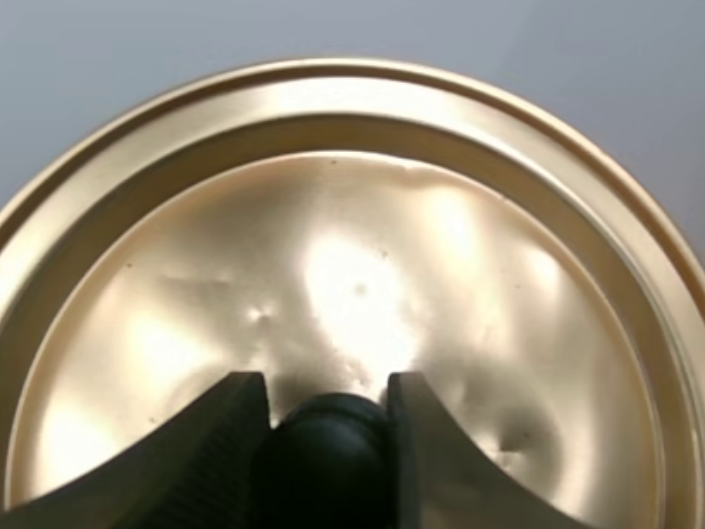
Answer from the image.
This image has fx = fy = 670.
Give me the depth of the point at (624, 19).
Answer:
The camera is 48.2 centimeters from the point at (624, 19).
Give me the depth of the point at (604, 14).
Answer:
The camera is 47.2 centimeters from the point at (604, 14).
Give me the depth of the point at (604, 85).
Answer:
The camera is 50.0 centimeters from the point at (604, 85).
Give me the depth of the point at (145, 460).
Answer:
The camera is 8.9 centimeters from the point at (145, 460).
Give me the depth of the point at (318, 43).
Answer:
The camera is 37.7 centimeters from the point at (318, 43).
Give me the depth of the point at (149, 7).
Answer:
The camera is 32.9 centimeters from the point at (149, 7).
